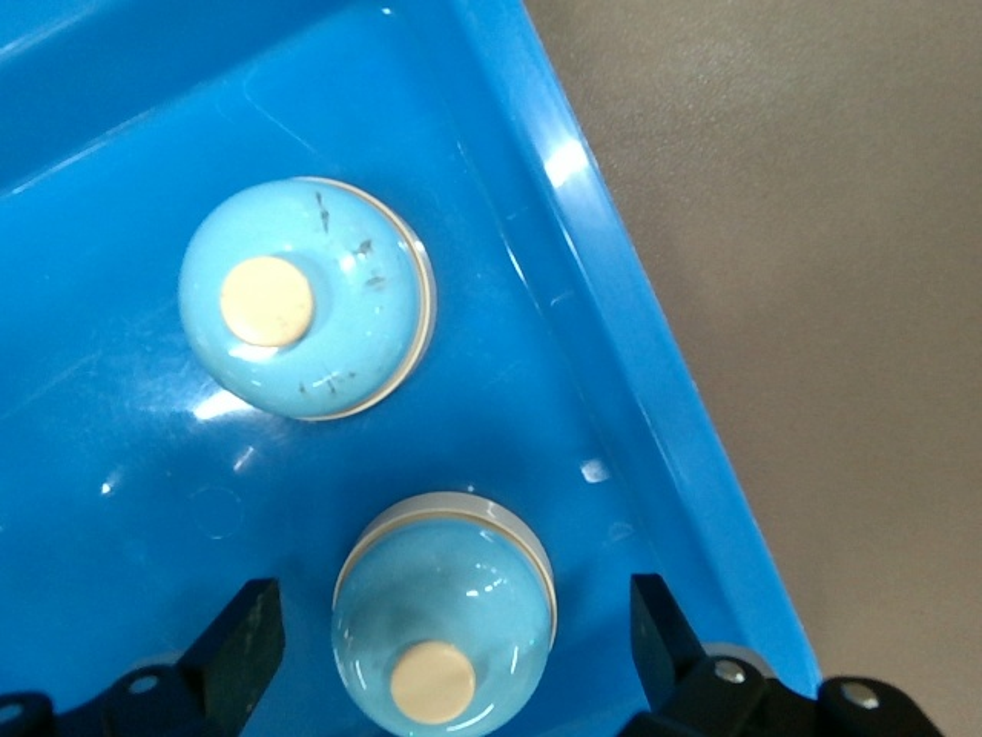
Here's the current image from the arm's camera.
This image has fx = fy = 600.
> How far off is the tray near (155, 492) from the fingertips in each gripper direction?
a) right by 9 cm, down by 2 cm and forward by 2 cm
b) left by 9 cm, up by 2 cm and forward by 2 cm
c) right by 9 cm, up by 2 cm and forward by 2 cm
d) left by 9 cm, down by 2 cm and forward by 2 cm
b) left by 9 cm, up by 2 cm and forward by 2 cm
